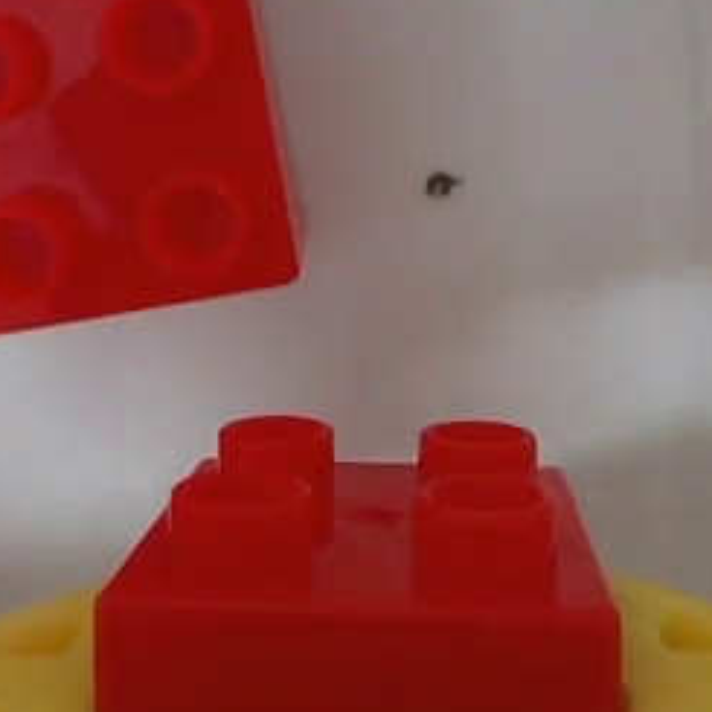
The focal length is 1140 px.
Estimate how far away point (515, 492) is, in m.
0.078
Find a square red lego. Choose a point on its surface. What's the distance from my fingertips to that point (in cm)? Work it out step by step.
Where the fingertips would meet: pixel (373, 635), depth: about 9.3 cm
Square red lego: pixel (358, 687), depth: about 6.5 cm
Forward = object depth - fingertip depth = 6.5 - 9.3 = -2.8 cm
Right of the fingertips: about -0.1 cm
Down from the fingertips: about -0.8 cm
Straight-line distance = sqrt(forward^2 + right^2 + down^2) = sqrt((-2.8)^2 + (-0.1)^2 + (-0.8)^2) = 2.9 cm
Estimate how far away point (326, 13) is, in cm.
11.7
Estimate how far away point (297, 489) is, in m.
0.077
